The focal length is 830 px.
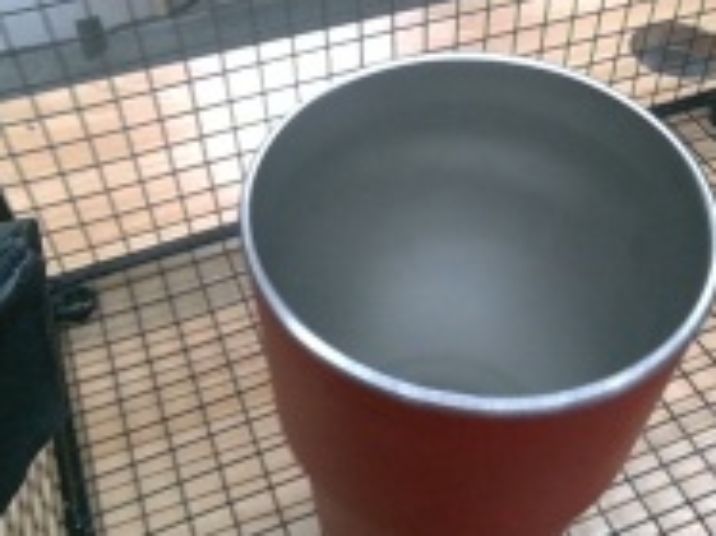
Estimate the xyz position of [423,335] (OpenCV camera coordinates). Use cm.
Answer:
(1.8, 1.8, 22.4)

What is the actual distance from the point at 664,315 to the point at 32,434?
0.122 metres

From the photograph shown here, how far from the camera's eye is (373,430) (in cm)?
13.4

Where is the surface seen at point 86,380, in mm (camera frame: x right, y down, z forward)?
(-96, 40, 298)

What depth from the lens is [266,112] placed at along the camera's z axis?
1.286 ft

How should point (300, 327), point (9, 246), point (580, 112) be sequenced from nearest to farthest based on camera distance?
point (9, 246), point (300, 327), point (580, 112)

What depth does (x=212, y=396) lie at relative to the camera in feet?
0.953

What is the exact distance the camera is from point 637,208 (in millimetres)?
172

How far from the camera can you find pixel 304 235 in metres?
0.181

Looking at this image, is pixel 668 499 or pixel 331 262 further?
pixel 668 499

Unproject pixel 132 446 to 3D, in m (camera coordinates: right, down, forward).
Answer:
(-0.075, 0.059, 0.280)

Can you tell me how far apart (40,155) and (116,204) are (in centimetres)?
5.6

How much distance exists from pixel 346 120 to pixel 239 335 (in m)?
0.150

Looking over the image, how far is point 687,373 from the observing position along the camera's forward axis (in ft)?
0.950

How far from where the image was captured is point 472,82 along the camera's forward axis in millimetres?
177

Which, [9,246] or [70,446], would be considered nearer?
[9,246]

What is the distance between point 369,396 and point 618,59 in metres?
0.337

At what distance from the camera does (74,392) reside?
29.5 cm

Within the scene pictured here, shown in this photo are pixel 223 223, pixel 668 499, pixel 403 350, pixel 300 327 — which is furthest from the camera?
pixel 223 223

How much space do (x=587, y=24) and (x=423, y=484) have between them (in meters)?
0.361

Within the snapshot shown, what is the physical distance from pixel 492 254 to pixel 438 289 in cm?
1.8

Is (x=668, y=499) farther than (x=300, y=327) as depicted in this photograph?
Yes

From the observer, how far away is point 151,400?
292mm
